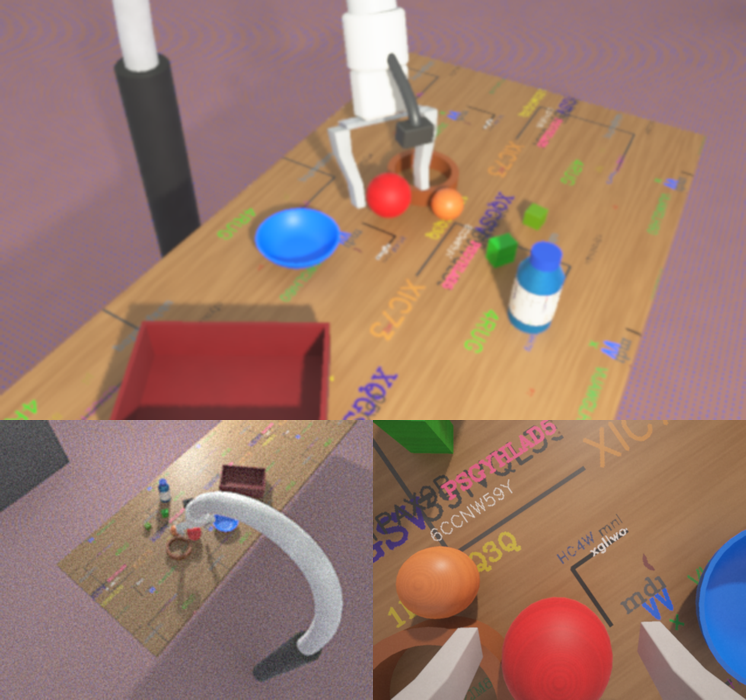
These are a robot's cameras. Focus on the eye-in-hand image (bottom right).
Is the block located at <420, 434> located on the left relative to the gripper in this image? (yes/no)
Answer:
Yes.
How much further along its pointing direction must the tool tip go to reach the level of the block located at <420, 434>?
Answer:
5.0 cm.
